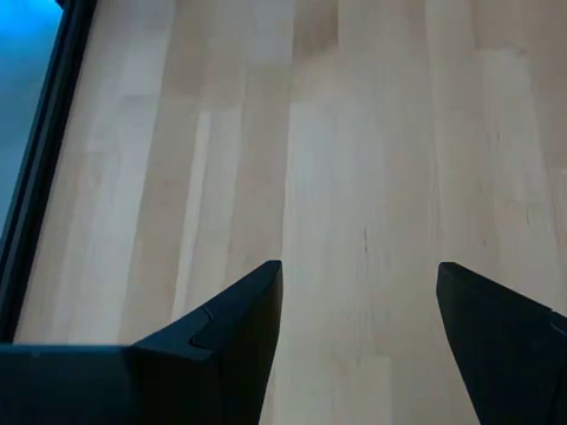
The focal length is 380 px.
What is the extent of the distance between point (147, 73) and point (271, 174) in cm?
18.7

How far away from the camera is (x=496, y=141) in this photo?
1.101 feet

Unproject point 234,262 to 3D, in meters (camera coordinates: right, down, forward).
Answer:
(-0.043, 0.045, 0.345)

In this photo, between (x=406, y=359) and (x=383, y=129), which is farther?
(x=383, y=129)

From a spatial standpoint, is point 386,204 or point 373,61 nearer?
point 386,204

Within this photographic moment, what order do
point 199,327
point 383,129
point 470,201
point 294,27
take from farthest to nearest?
point 294,27 → point 383,129 → point 470,201 → point 199,327

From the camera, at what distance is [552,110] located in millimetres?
335

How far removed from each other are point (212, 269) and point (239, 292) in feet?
0.884

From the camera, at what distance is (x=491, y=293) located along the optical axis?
78 mm

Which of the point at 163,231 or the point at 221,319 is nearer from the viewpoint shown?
the point at 221,319

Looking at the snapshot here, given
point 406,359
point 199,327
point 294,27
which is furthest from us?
point 294,27

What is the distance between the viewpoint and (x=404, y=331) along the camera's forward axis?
0.302 metres

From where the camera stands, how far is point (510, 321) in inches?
2.67

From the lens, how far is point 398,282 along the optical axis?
31.4 centimetres

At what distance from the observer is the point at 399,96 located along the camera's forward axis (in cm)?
36.6

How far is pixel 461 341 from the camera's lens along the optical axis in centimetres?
8.7

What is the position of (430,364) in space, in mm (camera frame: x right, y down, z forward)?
(116, 120, 291)

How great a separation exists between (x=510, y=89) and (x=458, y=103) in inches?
2.05

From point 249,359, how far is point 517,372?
5.0 centimetres

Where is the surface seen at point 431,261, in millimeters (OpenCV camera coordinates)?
(126, 42, 314)

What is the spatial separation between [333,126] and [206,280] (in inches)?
7.32

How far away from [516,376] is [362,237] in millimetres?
266

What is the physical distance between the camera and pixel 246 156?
0.374m
